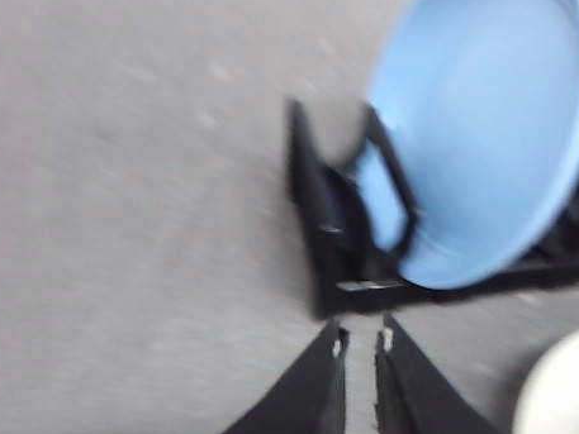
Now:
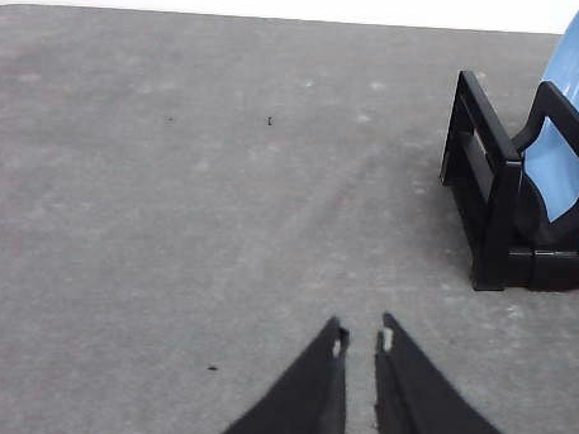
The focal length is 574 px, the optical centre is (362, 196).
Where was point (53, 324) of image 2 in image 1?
out of view
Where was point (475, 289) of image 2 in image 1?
[316, 321]
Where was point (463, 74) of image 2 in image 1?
[293, 100]
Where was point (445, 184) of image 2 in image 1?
[291, 200]
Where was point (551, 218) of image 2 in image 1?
[382, 244]
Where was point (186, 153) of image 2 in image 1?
[16, 193]
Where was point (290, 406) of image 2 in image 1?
on the gripper
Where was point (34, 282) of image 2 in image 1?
out of view
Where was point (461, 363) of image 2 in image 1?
hidden
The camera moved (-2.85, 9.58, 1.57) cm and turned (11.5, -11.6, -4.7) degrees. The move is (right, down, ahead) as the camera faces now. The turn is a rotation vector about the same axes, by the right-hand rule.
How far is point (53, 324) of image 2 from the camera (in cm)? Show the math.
Same point in image 1: out of view, so can't triangulate
Depth ~ 27.0 cm
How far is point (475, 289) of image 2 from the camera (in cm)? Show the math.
Same point in image 1: (316, 321)
Lens distortion: small
Corrected for the turn = (316, 321) rotated by (-11.5, 11.6, 4.7) degrees = (418, 450)
Parallax in y = 450 - 289 = 161 px
Pixels from centre = 450 - 196 = 254 px
Depth = (focal length * move down - pixels from centre * move ahead) / parallax = (574 * 9.58 - 254 * 1.57) / 161 = (5498.92 - 398.78) / 161 = 5100.14 / 161 = 31.7 cm
